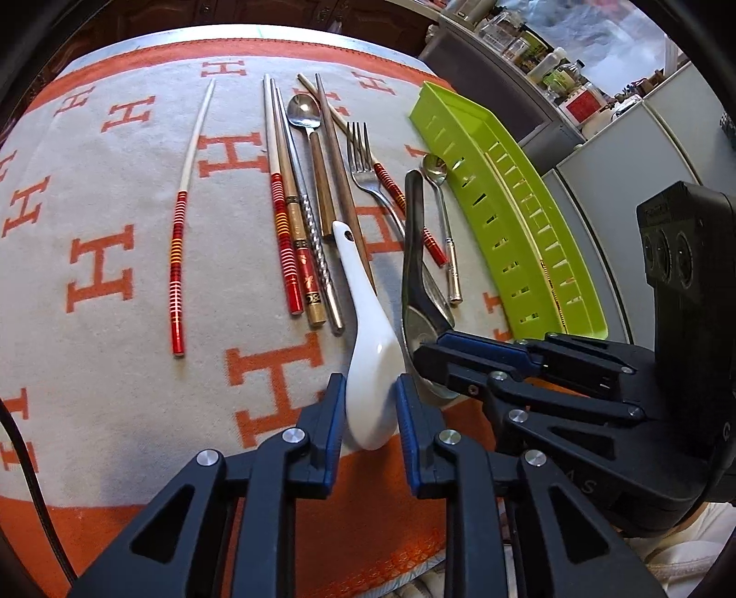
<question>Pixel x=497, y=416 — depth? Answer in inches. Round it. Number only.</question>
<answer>3</answer>
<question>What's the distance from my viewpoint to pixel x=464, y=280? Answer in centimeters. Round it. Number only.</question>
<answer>20</answer>
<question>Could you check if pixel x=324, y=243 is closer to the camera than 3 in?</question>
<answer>no</answer>
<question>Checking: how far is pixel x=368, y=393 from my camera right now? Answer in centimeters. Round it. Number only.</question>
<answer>11</answer>
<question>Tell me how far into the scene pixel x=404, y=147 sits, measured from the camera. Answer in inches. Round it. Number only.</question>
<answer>9</answer>
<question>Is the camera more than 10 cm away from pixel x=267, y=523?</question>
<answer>no</answer>
